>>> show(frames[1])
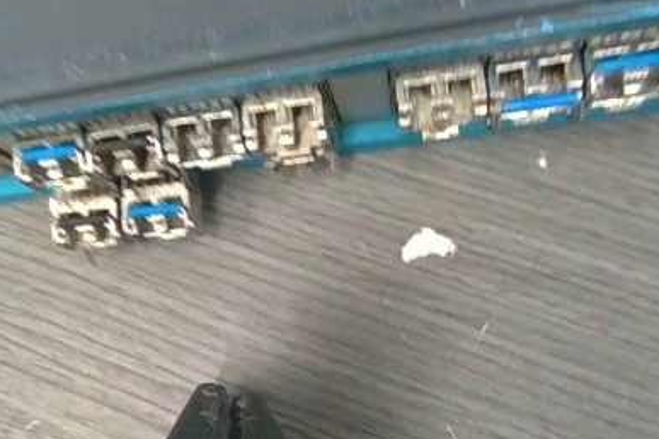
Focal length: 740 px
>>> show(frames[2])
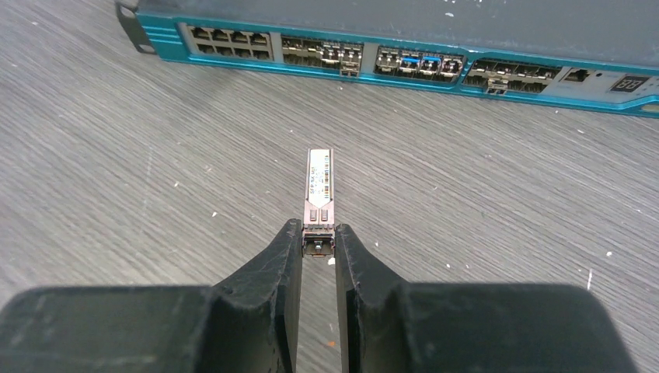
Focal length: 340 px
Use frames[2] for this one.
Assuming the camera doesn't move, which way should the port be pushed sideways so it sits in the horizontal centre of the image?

left

